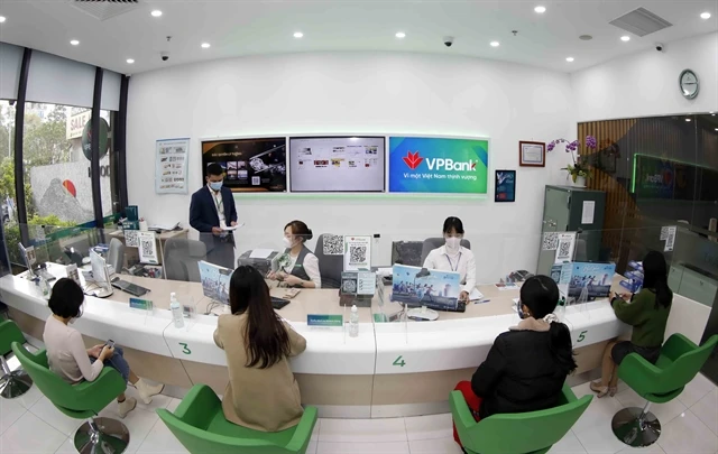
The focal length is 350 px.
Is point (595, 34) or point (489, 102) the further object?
point (489, 102)

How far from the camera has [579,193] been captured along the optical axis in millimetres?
4621

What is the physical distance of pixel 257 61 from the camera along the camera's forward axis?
465 centimetres

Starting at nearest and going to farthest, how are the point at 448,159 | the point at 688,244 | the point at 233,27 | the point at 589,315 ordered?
the point at 589,315
the point at 688,244
the point at 233,27
the point at 448,159

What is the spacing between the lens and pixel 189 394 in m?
1.71

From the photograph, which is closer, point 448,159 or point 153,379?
point 153,379

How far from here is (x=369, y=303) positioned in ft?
8.07

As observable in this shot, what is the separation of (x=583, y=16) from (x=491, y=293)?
106 inches

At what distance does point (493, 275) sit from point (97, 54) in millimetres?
5080

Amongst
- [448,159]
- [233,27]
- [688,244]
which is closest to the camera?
[688,244]

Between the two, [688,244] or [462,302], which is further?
[688,244]

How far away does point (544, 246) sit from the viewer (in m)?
2.68

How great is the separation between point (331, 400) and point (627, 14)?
13.3 feet

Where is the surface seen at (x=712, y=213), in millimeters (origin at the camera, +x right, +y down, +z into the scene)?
(3609, -137, 3582)

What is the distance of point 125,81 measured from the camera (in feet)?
17.1

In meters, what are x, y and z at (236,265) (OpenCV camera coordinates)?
(-0.89, 0.28, 2.54)

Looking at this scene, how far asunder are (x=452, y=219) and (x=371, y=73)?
8.85 feet

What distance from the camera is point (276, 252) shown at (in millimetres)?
2812

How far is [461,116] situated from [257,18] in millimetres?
2841

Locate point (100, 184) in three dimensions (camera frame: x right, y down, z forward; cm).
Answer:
(-378, -62, 513)

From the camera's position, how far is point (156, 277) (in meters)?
2.84

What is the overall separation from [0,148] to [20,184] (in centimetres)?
43

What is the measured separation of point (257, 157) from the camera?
15.6 feet
